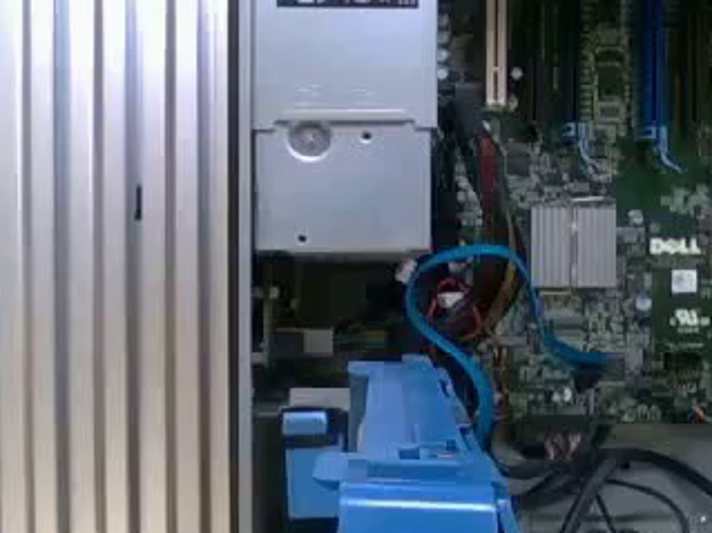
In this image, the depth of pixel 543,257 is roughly 0.458 metres.
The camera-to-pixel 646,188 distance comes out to 0.465 metres.
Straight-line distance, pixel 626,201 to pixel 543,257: 0.053 metres.
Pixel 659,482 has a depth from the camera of 0.472 metres.
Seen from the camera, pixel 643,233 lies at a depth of 0.465 metres.
